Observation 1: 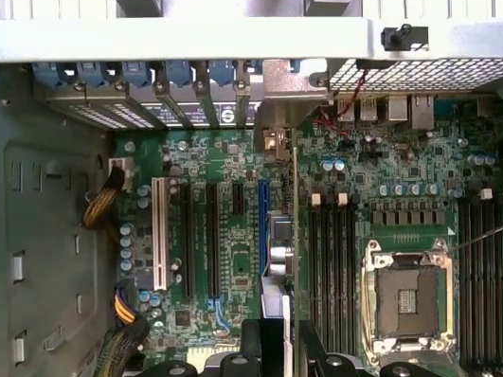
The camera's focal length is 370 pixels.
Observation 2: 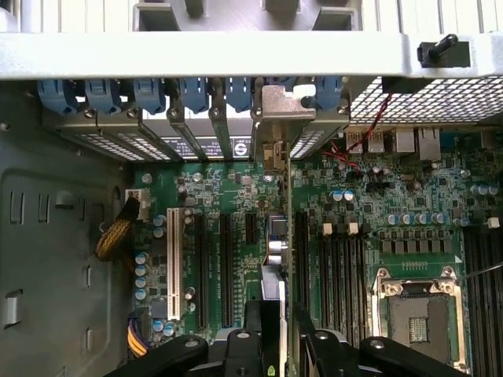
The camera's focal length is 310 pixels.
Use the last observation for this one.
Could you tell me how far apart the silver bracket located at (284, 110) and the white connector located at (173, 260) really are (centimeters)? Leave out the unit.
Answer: 15.5
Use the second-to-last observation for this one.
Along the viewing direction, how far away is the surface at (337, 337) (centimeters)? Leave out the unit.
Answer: 29.9
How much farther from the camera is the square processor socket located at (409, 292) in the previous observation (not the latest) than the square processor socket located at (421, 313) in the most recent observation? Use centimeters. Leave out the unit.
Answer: 5.2
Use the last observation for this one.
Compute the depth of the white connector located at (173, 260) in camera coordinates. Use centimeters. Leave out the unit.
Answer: 24.2
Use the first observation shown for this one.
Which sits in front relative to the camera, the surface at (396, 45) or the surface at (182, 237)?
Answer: surface at (396, 45)
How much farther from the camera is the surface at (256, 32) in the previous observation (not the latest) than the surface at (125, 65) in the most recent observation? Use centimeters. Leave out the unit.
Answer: 3.9
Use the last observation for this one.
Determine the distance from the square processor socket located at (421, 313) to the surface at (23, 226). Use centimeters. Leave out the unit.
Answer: 28.1
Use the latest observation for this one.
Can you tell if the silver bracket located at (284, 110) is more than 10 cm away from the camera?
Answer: Yes.
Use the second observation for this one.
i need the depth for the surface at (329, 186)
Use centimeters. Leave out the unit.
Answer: 26.1
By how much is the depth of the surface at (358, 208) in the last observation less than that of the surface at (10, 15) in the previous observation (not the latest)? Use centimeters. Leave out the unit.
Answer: 5.5
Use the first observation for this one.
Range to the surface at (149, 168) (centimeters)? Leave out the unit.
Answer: 29.8
